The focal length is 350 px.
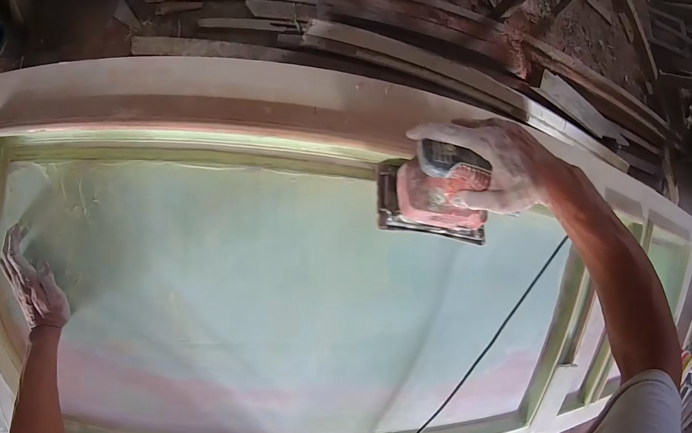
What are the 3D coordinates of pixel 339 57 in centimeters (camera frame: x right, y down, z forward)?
(-1.4, -54.9, 111.5)

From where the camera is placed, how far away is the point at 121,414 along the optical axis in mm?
433

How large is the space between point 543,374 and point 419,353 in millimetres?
388

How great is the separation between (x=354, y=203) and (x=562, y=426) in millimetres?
853

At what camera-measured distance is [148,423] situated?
0.452 metres

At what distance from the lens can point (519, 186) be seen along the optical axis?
35.2 cm

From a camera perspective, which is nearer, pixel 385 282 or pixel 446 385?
pixel 385 282

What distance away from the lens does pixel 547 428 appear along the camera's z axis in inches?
27.20

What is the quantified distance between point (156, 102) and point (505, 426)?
37.97 inches

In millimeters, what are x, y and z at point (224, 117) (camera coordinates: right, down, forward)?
(-155, -133, 427)

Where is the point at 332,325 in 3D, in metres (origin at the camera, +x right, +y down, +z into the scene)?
(-0.021, 0.169, 0.524)

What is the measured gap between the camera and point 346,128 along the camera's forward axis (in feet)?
1.543

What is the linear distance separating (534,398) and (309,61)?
1202 mm

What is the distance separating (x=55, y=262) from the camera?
388 millimetres

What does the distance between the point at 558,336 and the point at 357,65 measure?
1024mm

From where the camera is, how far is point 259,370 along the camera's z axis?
500 mm

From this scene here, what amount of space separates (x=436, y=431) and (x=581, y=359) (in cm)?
45.8

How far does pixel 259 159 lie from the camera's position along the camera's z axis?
459 millimetres

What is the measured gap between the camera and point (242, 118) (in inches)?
17.08
